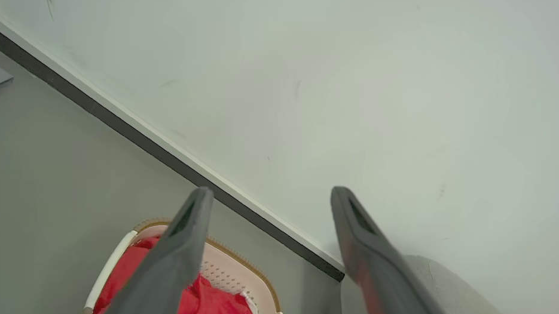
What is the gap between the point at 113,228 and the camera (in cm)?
53.3

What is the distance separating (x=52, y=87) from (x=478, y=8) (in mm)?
859

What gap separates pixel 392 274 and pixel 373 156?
2.094ft

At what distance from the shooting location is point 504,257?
0.821m

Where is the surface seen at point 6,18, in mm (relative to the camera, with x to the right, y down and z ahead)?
(-561, -288, 560)

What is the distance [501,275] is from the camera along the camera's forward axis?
0.863m

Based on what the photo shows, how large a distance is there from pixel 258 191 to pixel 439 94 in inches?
18.17

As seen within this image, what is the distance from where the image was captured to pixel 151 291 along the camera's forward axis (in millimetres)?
64

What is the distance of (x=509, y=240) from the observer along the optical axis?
2.573 ft

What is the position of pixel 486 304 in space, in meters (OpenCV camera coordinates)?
(0.474, 0.336, 0.654)

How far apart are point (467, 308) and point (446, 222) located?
243 millimetres

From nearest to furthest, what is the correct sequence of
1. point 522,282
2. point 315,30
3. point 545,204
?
1. point 315,30
2. point 545,204
3. point 522,282

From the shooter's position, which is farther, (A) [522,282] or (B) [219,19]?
(A) [522,282]

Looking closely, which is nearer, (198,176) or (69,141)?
(69,141)

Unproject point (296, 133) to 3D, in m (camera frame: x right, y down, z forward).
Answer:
(0.039, -0.053, 0.661)

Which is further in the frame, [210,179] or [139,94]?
[210,179]

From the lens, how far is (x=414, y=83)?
58.3 cm

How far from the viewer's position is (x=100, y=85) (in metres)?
0.630

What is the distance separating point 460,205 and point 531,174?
16.0 centimetres

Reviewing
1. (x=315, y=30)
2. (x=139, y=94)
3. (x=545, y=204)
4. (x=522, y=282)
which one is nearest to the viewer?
(x=315, y=30)

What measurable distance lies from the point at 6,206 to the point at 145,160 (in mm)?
293

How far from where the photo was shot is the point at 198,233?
0.086m

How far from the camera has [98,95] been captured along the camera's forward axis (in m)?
0.631
